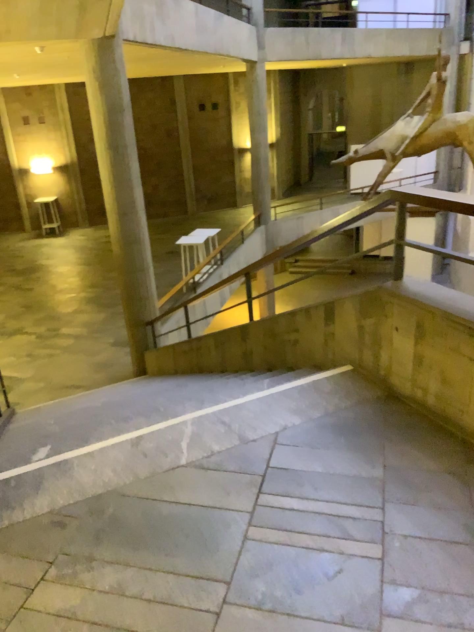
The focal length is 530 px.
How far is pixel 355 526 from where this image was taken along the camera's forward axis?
1.81 m

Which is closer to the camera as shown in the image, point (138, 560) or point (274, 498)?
point (138, 560)

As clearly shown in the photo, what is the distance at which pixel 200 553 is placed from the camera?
1744 mm

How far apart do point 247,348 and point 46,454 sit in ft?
6.74

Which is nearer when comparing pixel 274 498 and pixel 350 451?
pixel 274 498

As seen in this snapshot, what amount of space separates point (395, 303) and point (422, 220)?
0.40 metres

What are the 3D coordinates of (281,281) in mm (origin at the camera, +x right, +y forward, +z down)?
(317, 3676, -192)

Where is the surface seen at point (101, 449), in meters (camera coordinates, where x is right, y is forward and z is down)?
(-0.59, 2.31, 0.61)

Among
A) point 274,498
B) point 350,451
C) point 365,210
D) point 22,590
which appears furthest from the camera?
point 365,210

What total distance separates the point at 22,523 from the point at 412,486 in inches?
57.1

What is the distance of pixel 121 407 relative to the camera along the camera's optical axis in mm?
3572

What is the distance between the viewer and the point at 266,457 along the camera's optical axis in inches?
86.5

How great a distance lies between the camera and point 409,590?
156cm

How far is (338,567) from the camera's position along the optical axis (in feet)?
5.43

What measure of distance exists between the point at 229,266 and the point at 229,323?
63 centimetres

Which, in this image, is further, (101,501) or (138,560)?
(101,501)

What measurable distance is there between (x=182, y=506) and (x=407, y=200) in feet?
5.27

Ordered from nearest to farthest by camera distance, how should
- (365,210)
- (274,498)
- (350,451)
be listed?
(274,498) → (350,451) → (365,210)

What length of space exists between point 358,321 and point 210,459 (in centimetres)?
109

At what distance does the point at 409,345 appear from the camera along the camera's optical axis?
94.3 inches

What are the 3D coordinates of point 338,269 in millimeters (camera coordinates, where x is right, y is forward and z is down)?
(594, 3064, -232)

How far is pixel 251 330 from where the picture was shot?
409cm

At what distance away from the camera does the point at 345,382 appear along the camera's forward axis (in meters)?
2.71
